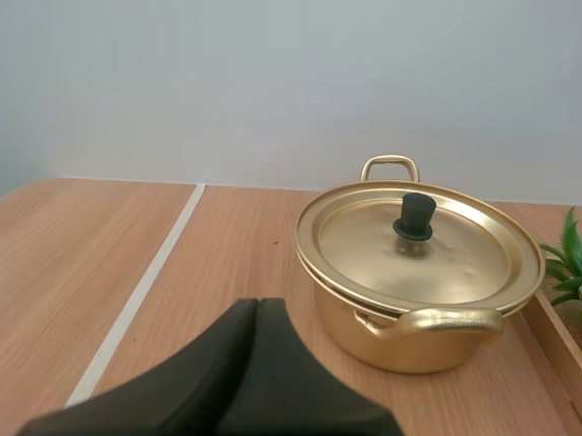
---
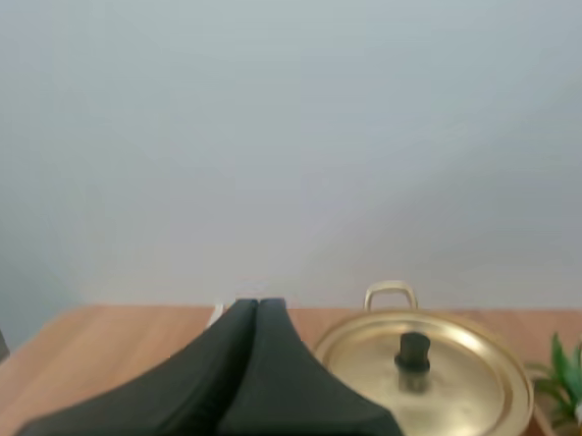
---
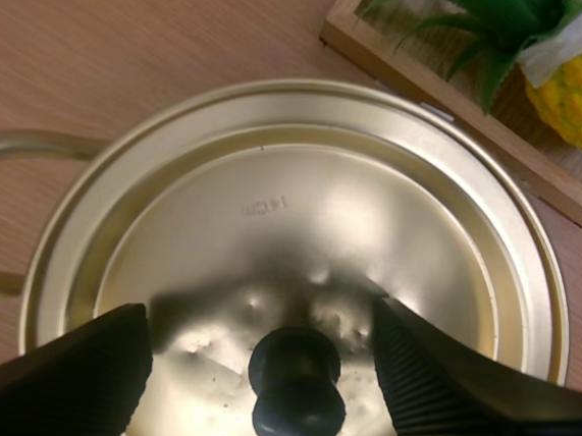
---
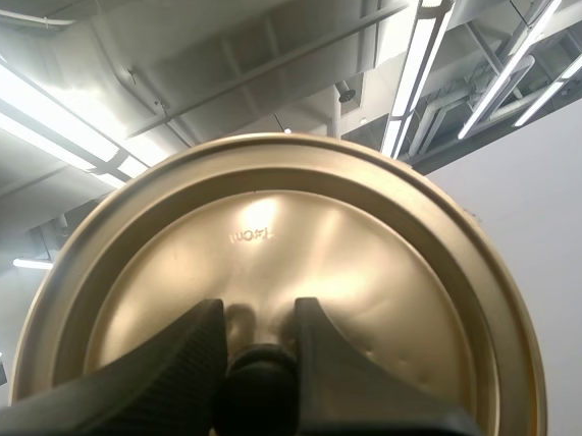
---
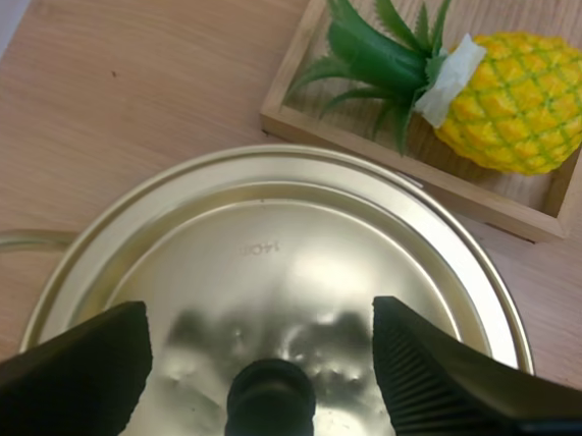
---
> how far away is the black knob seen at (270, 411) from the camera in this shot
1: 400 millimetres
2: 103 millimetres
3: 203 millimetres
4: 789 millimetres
2
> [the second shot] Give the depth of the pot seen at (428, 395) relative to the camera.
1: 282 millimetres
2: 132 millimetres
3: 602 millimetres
1
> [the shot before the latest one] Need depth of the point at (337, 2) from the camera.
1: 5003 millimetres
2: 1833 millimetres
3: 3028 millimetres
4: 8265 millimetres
2
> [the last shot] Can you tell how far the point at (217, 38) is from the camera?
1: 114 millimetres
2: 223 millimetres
2
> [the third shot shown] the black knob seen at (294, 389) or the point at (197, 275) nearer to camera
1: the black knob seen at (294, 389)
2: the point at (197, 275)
1
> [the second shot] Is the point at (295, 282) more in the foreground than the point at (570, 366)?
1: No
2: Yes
1
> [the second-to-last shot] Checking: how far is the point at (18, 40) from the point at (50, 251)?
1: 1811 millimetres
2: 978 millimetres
1
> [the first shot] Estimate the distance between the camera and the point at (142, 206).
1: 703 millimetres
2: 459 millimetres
2
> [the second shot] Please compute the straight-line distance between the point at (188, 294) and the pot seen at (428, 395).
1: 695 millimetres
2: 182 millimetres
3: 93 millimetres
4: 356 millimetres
4
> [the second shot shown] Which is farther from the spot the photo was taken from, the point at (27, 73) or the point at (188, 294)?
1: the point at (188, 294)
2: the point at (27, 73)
1
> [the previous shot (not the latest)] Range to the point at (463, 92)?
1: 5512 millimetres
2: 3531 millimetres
2
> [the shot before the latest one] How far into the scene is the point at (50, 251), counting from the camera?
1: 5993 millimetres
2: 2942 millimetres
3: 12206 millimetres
2
